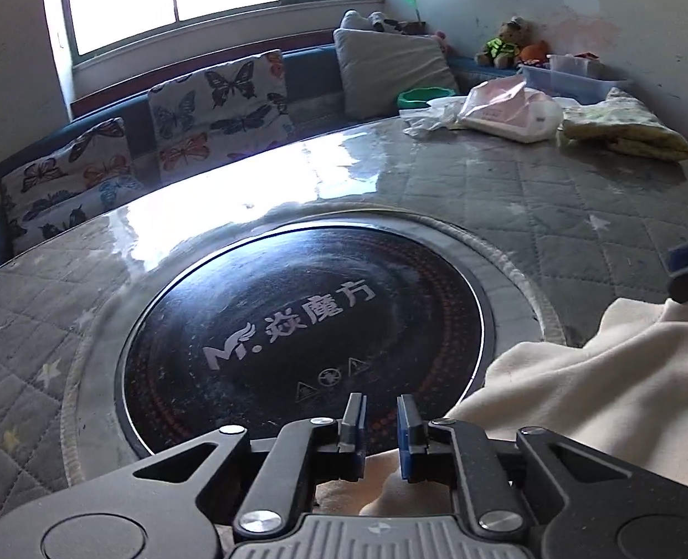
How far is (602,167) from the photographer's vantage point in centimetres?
39.2

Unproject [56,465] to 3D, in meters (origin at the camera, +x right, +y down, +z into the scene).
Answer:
(-0.169, 0.101, 0.175)

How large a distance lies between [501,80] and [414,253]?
338 mm

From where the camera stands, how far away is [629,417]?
0.422ft

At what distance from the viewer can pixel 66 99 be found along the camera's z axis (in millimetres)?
1481

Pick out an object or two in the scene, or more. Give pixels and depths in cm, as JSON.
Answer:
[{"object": "round black cooktop", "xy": [301, 336], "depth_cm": 24.2}, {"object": "cream garment", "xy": [645, 402], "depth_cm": 13.2}, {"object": "blue storage bin", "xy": [573, 81], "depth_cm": 130.0}, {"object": "plastic bag", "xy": [495, 108], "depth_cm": 47.0}, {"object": "quilted grey table", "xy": [573, 203], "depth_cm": 32.8}]

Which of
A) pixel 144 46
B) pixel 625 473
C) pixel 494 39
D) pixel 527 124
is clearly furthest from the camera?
pixel 144 46

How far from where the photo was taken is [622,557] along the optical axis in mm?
40

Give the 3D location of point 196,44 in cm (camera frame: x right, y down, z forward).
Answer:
(-90.4, -139.9, 205.6)

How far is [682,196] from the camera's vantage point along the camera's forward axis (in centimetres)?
32.5

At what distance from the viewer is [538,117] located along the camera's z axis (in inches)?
17.37

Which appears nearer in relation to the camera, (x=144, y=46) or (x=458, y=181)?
(x=458, y=181)

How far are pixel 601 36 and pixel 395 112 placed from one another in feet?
3.418

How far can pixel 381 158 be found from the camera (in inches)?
18.09

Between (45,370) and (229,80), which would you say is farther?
(229,80)

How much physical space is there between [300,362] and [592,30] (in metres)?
1.935

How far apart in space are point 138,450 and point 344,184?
1.013 feet

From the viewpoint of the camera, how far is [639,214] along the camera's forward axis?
30.1 centimetres
